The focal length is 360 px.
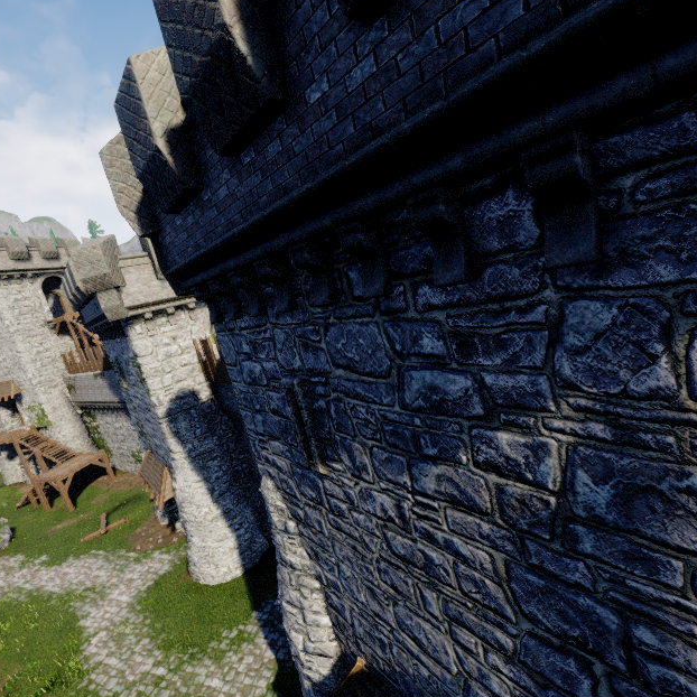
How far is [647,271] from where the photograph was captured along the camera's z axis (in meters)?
2.42

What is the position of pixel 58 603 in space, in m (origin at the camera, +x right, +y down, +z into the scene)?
(-15.68, 13.81, 19.35)

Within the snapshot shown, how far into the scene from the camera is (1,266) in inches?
1231

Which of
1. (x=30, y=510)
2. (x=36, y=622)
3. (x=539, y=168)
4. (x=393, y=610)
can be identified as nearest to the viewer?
(x=539, y=168)

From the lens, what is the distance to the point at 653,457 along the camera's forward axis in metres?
2.72

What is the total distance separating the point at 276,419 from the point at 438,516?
3.93 m

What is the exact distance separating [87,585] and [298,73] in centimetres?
2752

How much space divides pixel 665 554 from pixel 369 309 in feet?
11.5

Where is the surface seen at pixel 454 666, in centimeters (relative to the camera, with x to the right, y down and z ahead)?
(162, 487, 547)

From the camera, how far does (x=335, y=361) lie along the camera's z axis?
17.5 ft

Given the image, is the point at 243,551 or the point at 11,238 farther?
the point at 11,238

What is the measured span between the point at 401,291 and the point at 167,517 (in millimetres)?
27264

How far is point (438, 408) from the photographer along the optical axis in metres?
4.13

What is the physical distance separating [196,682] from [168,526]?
41.4ft

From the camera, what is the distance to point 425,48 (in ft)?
8.40

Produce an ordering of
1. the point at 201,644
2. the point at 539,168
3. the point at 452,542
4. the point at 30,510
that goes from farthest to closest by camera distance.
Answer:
1. the point at 30,510
2. the point at 201,644
3. the point at 452,542
4. the point at 539,168

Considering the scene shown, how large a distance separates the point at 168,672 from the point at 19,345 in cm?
3140

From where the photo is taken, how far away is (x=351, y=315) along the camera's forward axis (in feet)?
15.6

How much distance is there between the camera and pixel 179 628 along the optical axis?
16169mm

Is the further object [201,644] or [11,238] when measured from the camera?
[11,238]

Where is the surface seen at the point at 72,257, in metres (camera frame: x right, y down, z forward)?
(-11.38, -3.75, 14.79)

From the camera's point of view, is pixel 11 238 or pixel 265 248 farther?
pixel 11 238

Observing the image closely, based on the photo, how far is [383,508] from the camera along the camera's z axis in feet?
18.3
